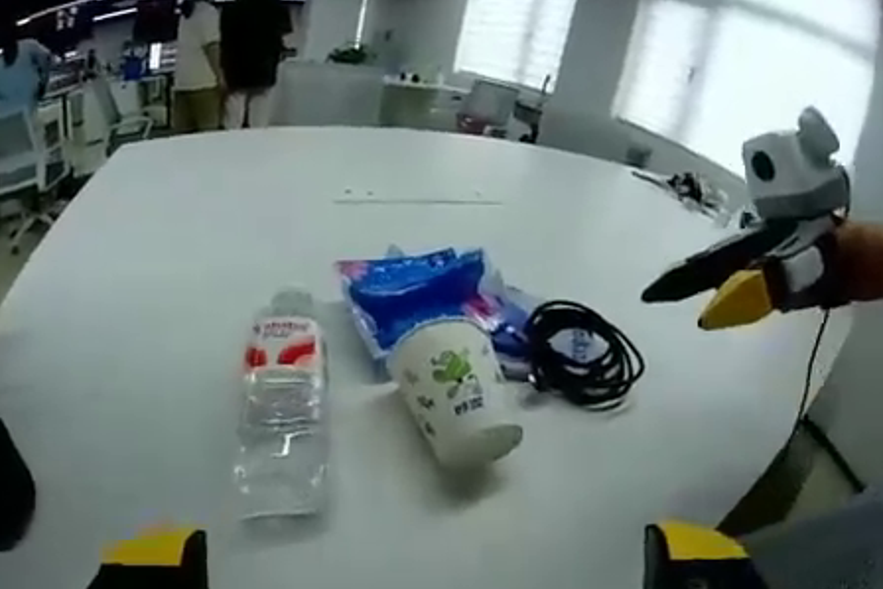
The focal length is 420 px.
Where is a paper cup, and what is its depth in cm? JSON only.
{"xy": [446, 369], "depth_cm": 24.3}
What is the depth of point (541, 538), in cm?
22.4
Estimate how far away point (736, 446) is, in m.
0.311
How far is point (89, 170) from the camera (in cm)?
236.5
